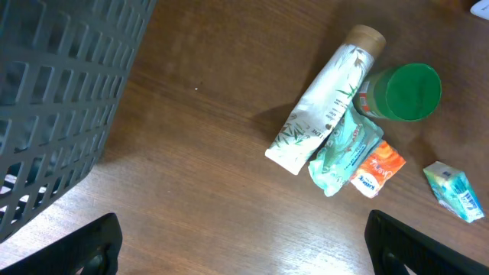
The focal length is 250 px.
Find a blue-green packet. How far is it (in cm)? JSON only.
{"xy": [447, 179], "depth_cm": 33.6}
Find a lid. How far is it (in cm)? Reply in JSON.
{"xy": [413, 95], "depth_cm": 28.1}
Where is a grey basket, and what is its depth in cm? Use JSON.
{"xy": [70, 40], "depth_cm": 17.1}
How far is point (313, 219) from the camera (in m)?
0.391
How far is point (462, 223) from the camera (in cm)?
40.1
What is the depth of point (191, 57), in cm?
34.7
